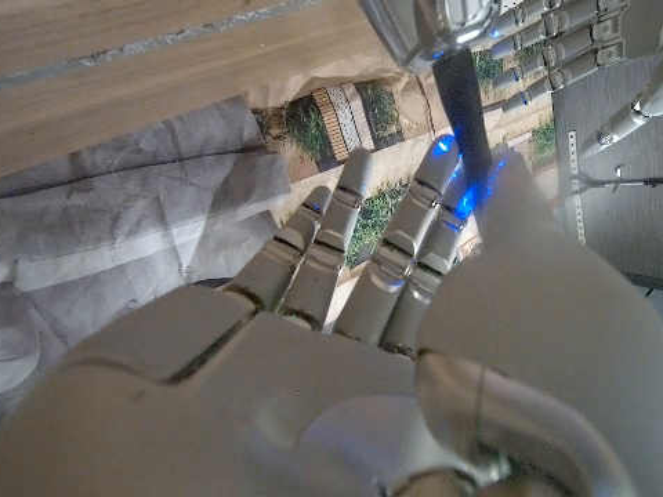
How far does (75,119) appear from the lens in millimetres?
346

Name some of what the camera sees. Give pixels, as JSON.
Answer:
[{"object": "dark handle", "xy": [462, 127]}]

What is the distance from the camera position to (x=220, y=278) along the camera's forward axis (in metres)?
0.559

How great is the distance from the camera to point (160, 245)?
52.1cm

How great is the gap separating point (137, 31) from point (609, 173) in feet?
7.151

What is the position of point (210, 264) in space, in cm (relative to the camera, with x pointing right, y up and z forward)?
(-20.0, -2.6, 55.4)

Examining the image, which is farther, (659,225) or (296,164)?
(659,225)

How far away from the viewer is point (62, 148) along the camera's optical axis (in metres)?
0.426

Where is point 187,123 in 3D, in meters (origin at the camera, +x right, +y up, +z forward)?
(-0.214, 0.174, 0.508)

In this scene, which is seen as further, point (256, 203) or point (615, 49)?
point (256, 203)

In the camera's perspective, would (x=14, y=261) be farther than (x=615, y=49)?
Yes

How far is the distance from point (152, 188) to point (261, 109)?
0.201m

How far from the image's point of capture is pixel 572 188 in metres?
1.788

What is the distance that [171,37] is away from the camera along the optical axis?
0.262 metres

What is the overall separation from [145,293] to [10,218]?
168 mm

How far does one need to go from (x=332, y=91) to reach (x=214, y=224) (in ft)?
0.982

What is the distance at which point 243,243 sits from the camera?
21.73 inches

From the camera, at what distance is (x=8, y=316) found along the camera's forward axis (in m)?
0.457
